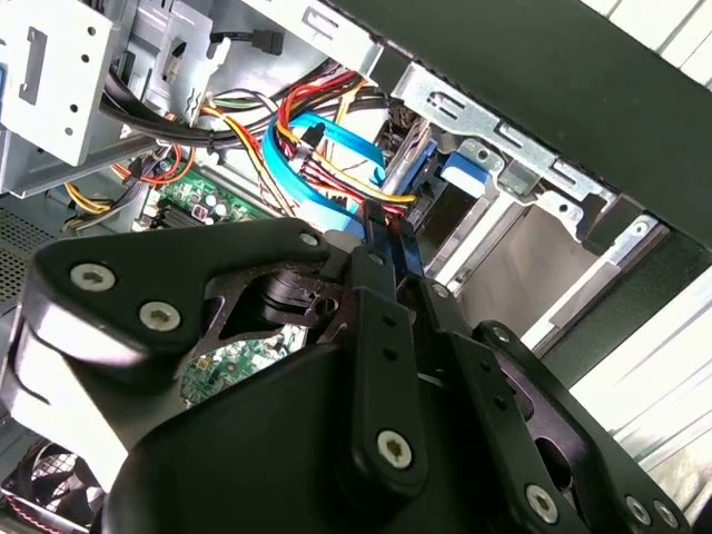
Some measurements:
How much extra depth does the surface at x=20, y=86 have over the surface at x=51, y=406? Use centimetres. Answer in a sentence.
The depth of the surface at x=20, y=86 minus the depth of the surface at x=51, y=406 comes out to 9.3 cm.
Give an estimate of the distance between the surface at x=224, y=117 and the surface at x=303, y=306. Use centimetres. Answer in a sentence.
The Euclidean distance from the surface at x=224, y=117 to the surface at x=303, y=306 measures 18.6 cm.
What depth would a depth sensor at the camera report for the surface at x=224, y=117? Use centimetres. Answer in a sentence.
From the lens, the surface at x=224, y=117 is about 26.0 cm away.
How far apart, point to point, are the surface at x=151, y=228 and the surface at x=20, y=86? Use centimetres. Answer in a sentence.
The surface at x=151, y=228 and the surface at x=20, y=86 are 18.6 cm apart.
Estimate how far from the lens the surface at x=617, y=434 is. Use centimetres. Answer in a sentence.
As far as I can tell, the surface at x=617, y=434 is 39.5 cm from the camera.
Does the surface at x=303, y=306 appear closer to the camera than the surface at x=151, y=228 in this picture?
yes
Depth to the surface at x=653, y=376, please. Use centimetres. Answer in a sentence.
The distance from the camera to the surface at x=653, y=376 is 36.6 cm.
